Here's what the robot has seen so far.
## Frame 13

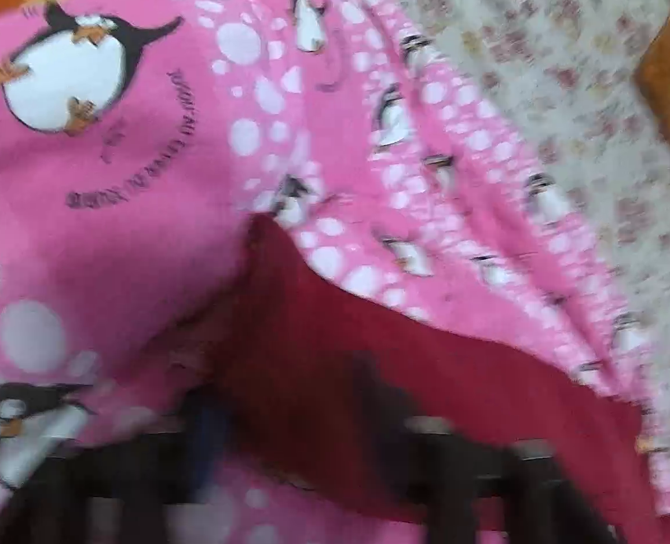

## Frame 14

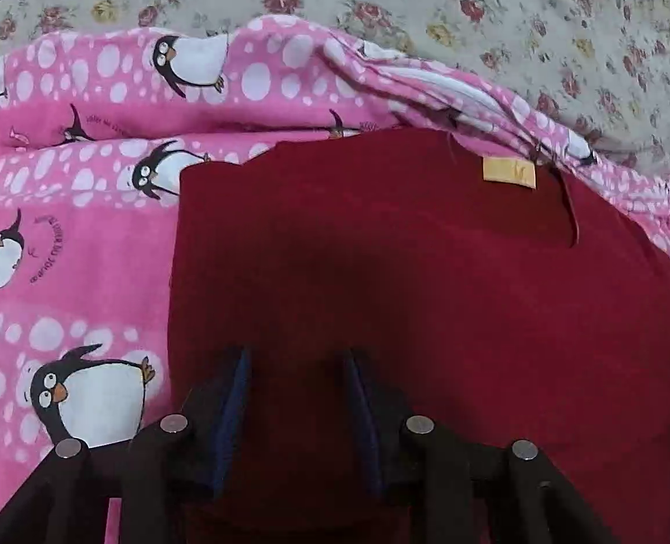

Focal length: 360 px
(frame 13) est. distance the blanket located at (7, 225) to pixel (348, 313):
118 mm
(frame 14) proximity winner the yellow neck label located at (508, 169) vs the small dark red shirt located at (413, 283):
the small dark red shirt
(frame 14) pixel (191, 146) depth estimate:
199 mm
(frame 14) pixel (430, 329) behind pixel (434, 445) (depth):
67 mm
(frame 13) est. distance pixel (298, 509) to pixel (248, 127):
131 mm
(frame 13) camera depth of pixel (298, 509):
93 mm
